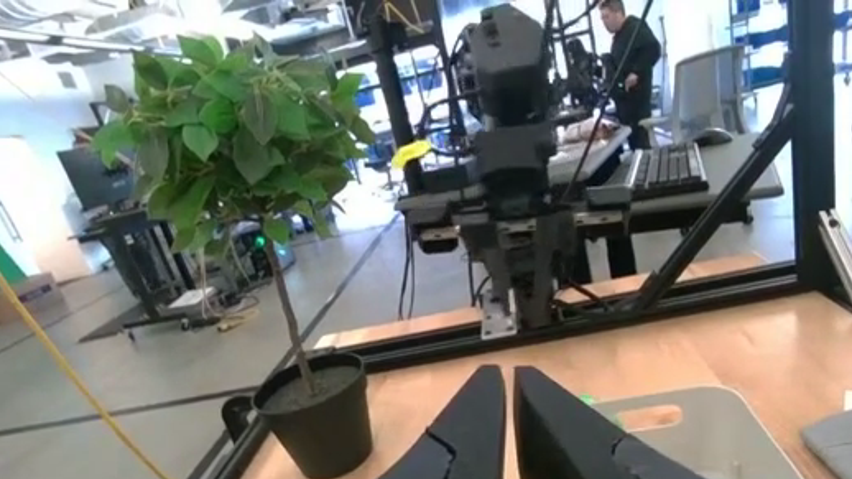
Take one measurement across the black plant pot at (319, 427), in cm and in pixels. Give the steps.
True span ~ 9.2 cm
Opposite edges: (276, 435), (366, 402)
Span in pixels = sqrt((366 - 276)**2 + (435 - 402)**2) = 96 px
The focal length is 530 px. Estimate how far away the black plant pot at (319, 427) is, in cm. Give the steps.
Distance from the camera = focal length * true span / span in pixels = 530 * 9.2 / 96 = 50.8 cm
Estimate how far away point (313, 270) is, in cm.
481.0
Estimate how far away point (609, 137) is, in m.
1.348
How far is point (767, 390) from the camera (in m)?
0.524
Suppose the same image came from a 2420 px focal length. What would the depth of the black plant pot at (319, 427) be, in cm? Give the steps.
Distance from the camera = focal length * true span / span in pixels = 2420 * 9.2 / 96 = 231.9 cm
